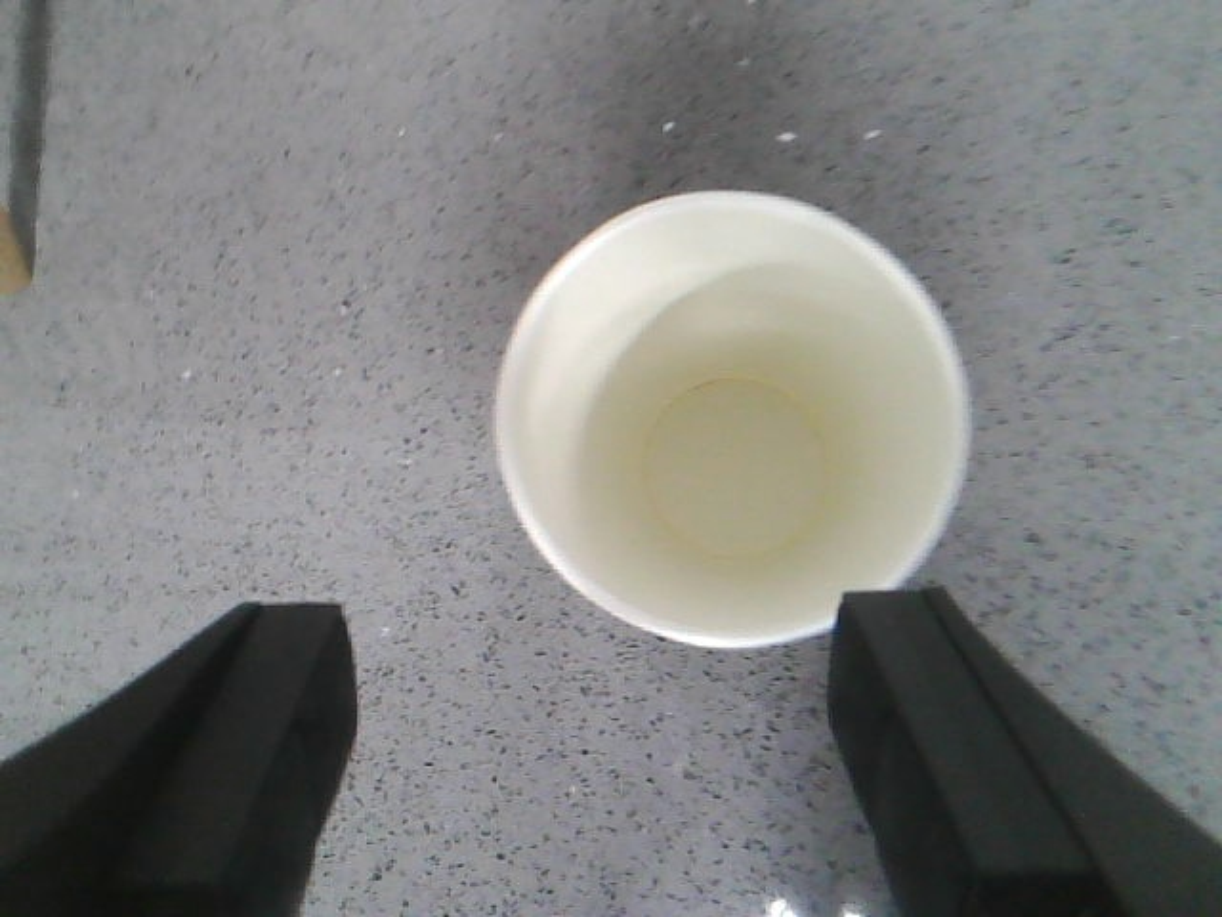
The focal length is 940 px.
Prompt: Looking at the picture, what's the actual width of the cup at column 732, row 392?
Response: About 9.0 cm

